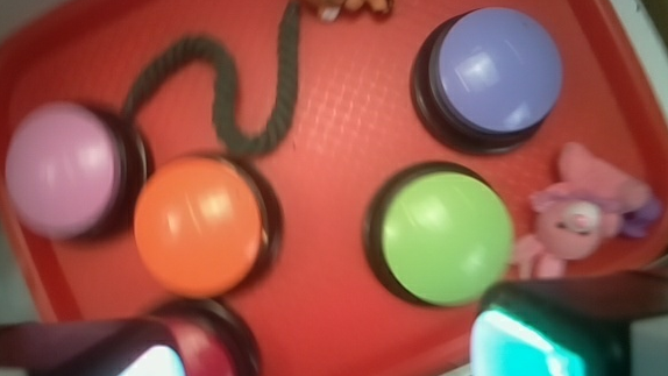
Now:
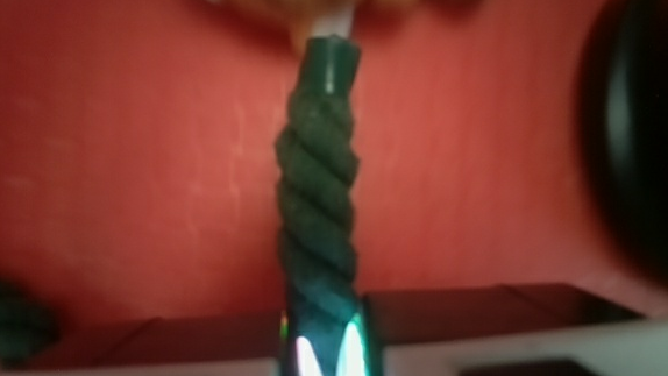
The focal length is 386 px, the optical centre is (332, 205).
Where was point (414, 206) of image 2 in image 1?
[343, 80]
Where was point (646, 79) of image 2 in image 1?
[431, 51]
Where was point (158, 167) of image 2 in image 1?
[265, 43]
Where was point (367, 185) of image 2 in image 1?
[329, 68]
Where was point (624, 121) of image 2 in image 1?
[422, 65]
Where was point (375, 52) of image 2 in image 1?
[346, 26]
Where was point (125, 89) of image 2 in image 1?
[262, 16]
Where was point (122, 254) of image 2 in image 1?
[245, 66]
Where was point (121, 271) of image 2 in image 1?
[242, 71]
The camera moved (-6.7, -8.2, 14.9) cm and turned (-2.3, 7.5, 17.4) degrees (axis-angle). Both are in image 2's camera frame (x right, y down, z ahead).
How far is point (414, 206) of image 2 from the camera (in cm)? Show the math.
Match in image 1: (343, 80)
Lens distortion: small
With the camera's turn undone = (343, 80) rotated by (2.3, -7.5, -17.4) degrees = (252, 72)
Parallax in x = 252 − 414 = -162 px
Pixels from centre = 252 − 332 = -80 px
Depth = (focal length × move right − pixels from centre × move ahead) / parallax = (386 × (-6.7) − (-80) × 14.9) / (-162) = (-2586.2 − (-1192)) / (-162) = -1394.2 / (-162) = 8.6 cm
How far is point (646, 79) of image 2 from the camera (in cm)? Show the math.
Match in image 1: (431, 51)
Lens distortion: too large to triangulate
Depth ≈ 7.4 cm
